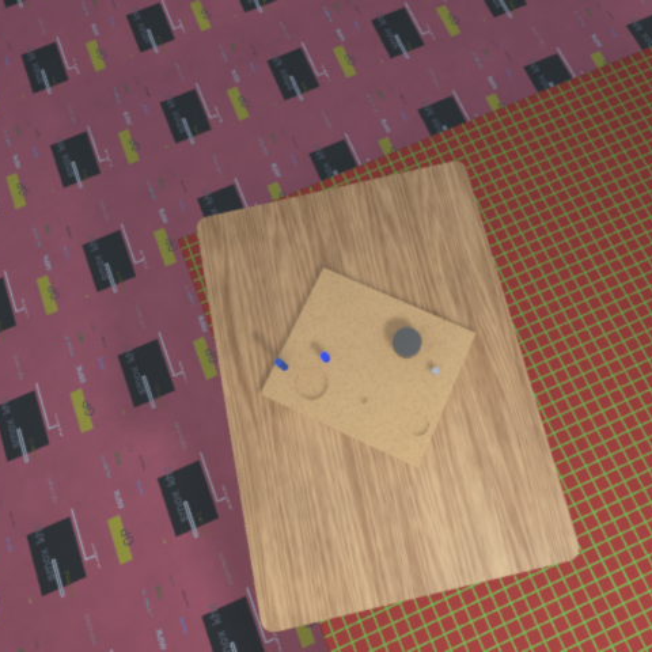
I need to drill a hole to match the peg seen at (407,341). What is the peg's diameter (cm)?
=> 3.5 cm
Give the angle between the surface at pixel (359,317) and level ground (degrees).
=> 0°
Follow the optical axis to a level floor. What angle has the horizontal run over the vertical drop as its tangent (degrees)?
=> 15°
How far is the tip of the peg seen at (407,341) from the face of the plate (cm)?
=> 1.9 cm
